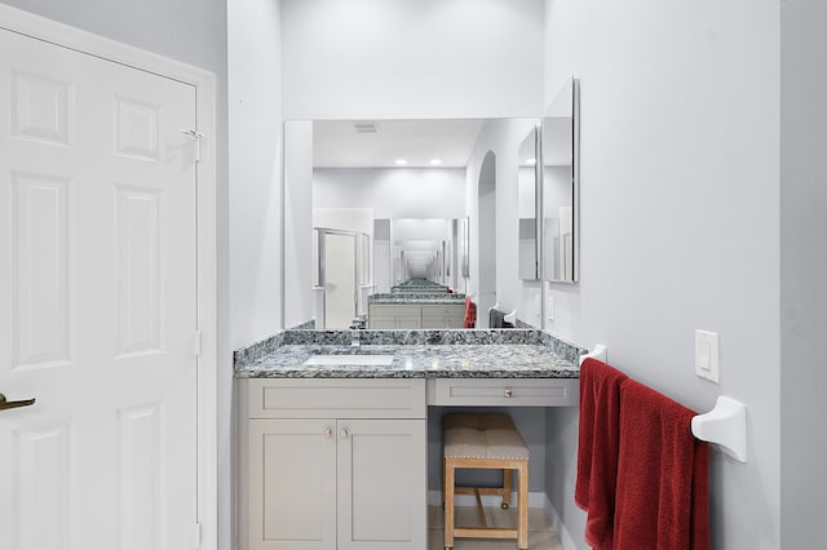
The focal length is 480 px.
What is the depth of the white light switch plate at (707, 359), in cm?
106.1
